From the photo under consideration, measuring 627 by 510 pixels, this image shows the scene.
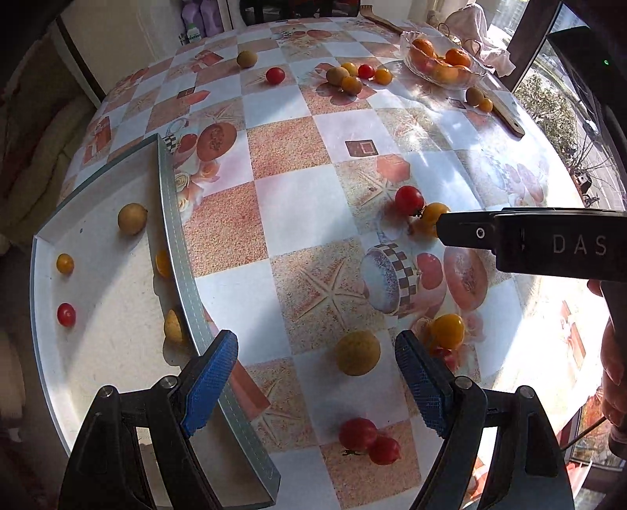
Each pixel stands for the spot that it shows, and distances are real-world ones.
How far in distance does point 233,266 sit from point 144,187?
0.131 m

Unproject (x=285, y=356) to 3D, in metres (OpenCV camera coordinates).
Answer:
(-0.019, 0.056, 0.146)

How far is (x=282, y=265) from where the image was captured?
0.530 feet

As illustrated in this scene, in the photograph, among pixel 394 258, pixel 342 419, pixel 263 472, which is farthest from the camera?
pixel 394 258

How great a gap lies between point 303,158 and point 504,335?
8.72 inches

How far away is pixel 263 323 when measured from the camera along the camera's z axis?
0.152 m

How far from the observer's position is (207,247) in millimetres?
166

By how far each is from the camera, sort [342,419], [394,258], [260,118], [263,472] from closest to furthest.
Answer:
1. [263,472]
2. [342,419]
3. [394,258]
4. [260,118]

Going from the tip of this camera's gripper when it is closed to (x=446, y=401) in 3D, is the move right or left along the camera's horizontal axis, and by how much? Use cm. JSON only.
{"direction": "right", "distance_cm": 4.3}

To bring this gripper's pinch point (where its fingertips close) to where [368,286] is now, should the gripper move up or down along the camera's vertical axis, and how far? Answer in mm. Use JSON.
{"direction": "up", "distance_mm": 22}

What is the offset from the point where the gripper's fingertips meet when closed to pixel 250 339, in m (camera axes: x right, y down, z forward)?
(-0.042, 0.012, 0.018)

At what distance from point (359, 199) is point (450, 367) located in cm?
13.6

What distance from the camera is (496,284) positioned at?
0.157m

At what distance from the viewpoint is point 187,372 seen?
0.075 m

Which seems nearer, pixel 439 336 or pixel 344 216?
pixel 439 336

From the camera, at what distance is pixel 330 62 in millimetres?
233

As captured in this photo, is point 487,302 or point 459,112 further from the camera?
point 459,112

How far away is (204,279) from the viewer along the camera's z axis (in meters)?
0.159

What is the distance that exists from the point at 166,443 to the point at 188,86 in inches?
14.85

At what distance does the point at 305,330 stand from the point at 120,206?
8.23 inches

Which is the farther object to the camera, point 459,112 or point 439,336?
point 459,112

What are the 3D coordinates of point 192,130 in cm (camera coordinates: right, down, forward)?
(-12.9, -14.3, 20.0)

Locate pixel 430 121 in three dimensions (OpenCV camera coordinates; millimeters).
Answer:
(123, -156, 203)

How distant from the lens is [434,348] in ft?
0.458

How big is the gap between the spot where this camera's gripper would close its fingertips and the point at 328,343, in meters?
0.024

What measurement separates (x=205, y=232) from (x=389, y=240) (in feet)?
0.447

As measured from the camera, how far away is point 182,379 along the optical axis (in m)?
0.071
